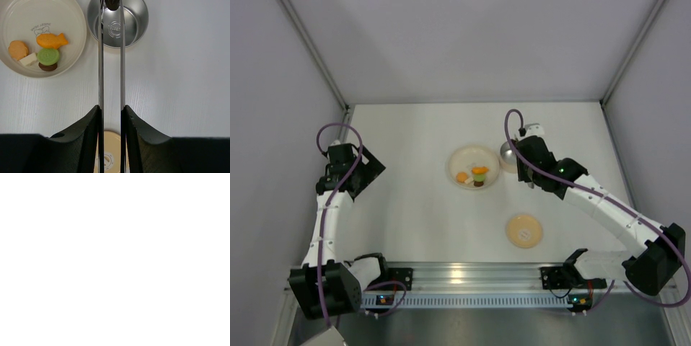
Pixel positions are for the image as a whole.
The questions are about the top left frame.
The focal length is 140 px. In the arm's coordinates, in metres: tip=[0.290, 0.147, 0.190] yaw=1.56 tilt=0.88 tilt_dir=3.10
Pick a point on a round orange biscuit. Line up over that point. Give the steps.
Round orange biscuit: pixel (18, 50)
Spot straight below the gripper: (108, 96)
Gap right in the picture ≈ -0.190 m
Gap up in the picture ≈ 0.098 m
Picture right, in the arm's axes = (cos(yaw), sin(yaw)) = (cos(1.56), sin(1.56)) = (0.011, 1.000)
Picture up, in the arm's axes = (-sin(yaw), cos(yaw)) = (-1.000, 0.011)
Move = gap right × picture right + gap up × picture up = -0.190 × (0.011, 1.000) + 0.098 × (-1.000, 0.011) = (-0.100, -0.189) m
Target = tip + move = (0.290, 0.147) + (-0.100, -0.189) = (0.190, -0.042) m
Distance to move = √((-0.100)² + (-0.189)²) = 0.214 m
Lined up before moving (within 0.02 m)? 0.214 ≥ 0.02, so no
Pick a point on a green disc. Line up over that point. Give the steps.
Green disc: pixel (48, 56)
Spot straight below the gripper: (108, 96)
Gap right in the picture ≈ -0.126 m
Gap up in the picture ≈ 0.085 m
Picture right, in the arm's axes = (cos(yaw), sin(yaw)) = (cos(1.56), sin(1.56)) = (0.011, 1.000)
Picture up, in the arm's axes = (-sin(yaw), cos(yaw)) = (-1.000, 0.011)
Move = gap right × picture right + gap up × picture up = -0.126 × (0.011, 1.000) + 0.085 × (-1.000, 0.011) = (-0.086, -0.125) m
Target = tip + move = (0.290, 0.147) + (-0.086, -0.125) = (0.204, 0.022) m
Distance to move = √((-0.086)² + (-0.125)²) = 0.152 m
Lined up before moving (within 0.02 m)? 0.152 ≥ 0.02, so no
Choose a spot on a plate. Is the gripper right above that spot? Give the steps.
Plate: pixel (71, 16)
Spot straight below the gripper: (108, 96)
Gap right in the picture ≈ -0.082 m
Gap up in the picture ≈ 0.175 m
Picture right, in the arm's axes = (cos(yaw), sin(yaw)) = (cos(1.56), sin(1.56)) = (0.011, 1.000)
Picture up, in the arm's axes = (-sin(yaw), cos(yaw)) = (-1.000, 0.011)
Move = gap right × picture right + gap up × picture up = -0.082 × (0.011, 1.000) + 0.175 × (-1.000, 0.011) = (-0.176, -0.080) m
Target = tip + move = (0.290, 0.147) + (-0.176, -0.080) = (0.114, 0.067) m
Distance to move = √((-0.176)² + (-0.080)²) = 0.193 m
Lined up (within 0.02 m)? 0.193 ≥ 0.02, so no
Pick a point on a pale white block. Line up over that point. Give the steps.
Pale white block: pixel (29, 59)
Spot straight below the gripper: (108, 96)
Gap right in the picture ≈ -0.167 m
Gap up in the picture ≈ 0.077 m
Picture right, in the arm's axes = (cos(yaw), sin(yaw)) = (cos(1.56), sin(1.56)) = (0.011, 1.000)
Picture up, in the arm's axes = (-sin(yaw), cos(yaw)) = (-1.000, 0.011)
Move = gap right × picture right + gap up × picture up = -0.167 × (0.011, 1.000) + 0.077 × (-1.000, 0.011) = (-0.079, -0.166) m
Target = tip + move = (0.290, 0.147) + (-0.079, -0.166) = (0.211, -0.019) m
Distance to move = √((-0.079)² + (-0.166)²) = 0.184 m
Lined up before moving (within 0.02 m)? 0.184 ≥ 0.02, so no
